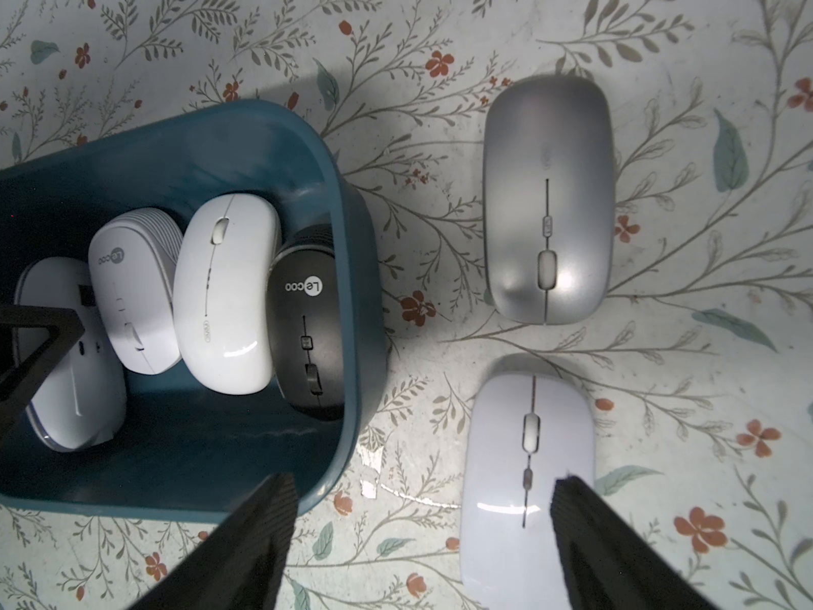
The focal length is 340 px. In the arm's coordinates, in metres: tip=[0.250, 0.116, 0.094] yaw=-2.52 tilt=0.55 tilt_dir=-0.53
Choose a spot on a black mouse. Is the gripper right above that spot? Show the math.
Black mouse: at (307, 327)
Spot straight below the gripper: (470, 406)
Gap right in the picture ~ -0.077 m
Gap up in the picture ~ 0.039 m
Picture right, in the arm's axes = (cos(yaw), sin(yaw)) = (cos(-2.52), sin(-2.52)) = (-0.813, -0.582)
Picture up, in the arm's axes = (-sin(yaw), cos(yaw)) = (0.582, -0.813)
Move = gap right * picture right + gap up * picture up = -0.077 * (-0.813, -0.582) + 0.039 * (0.582, -0.813) = (0.085, 0.013) m
Goal = tip + move = (0.250, 0.116) + (0.085, 0.013) = (0.335, 0.129) m
Length of the move = sqrt(0.085**2 + 0.013**2) = 0.086 m
Lined up (within 0.02 m)? 0.086 >= 0.02, so no
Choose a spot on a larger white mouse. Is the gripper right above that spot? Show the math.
Larger white mouse: at (225, 295)
Spot straight below the gripper: (470, 406)
Gap right in the picture ~ -0.124 m
Gap up in the picture ~ 0.054 m
Picture right, in the arm's axes = (cos(yaw), sin(yaw)) = (cos(-2.52), sin(-2.52)) = (-0.813, -0.582)
Picture up, in the arm's axes = (-sin(yaw), cos(yaw)) = (0.582, -0.813)
Move = gap right * picture right + gap up * picture up = -0.124 * (-0.813, -0.582) + 0.054 * (0.582, -0.813) = (0.132, 0.028) m
Goal = tip + move = (0.250, 0.116) + (0.132, 0.028) = (0.382, 0.144) m
Length of the move = sqrt(0.132**2 + 0.028**2) = 0.135 m
Lined up (within 0.02 m)? 0.135 >= 0.02, so no
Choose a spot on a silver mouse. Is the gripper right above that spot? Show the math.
Silver mouse: at (547, 200)
Spot straight below the gripper: (470, 406)
Gap right in the picture ~ 0.037 m
Gap up in the picture ~ 0.093 m
Picture right, in the arm's axes = (cos(yaw), sin(yaw)) = (cos(-2.52), sin(-2.52)) = (-0.813, -0.582)
Picture up, in the arm's axes = (-sin(yaw), cos(yaw)) = (0.582, -0.813)
Move = gap right * picture right + gap up * picture up = 0.037 * (-0.813, -0.582) + 0.093 * (0.582, -0.813) = (0.024, -0.097) m
Goal = tip + move = (0.250, 0.116) + (0.024, -0.097) = (0.274, 0.019) m
Length of the move = sqrt(0.024**2 + (-0.097)**2) = 0.100 m
Lined up (within 0.02 m)? 0.100 >= 0.02, so no
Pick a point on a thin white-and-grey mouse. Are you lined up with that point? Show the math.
Thin white-and-grey mouse: at (73, 379)
Spot straight below the gripper: (470, 406)
Gap right in the picture ~ -0.221 m
Gap up in the picture ~ 0.009 m
Picture right, in the arm's axes = (cos(yaw), sin(yaw)) = (cos(-2.52), sin(-2.52)) = (-0.813, -0.582)
Picture up, in the arm's axes = (-sin(yaw), cos(yaw)) = (0.582, -0.813)
Move = gap right * picture right + gap up * picture up = -0.221 * (-0.813, -0.582) + 0.009 * (0.582, -0.813) = (0.185, 0.121) m
Goal = tip + move = (0.250, 0.116) + (0.185, 0.121) = (0.435, 0.237) m
Length of the move = sqrt(0.185**2 + 0.121**2) = 0.221 m
Lined up (within 0.02 m)? 0.221 >= 0.02, so no
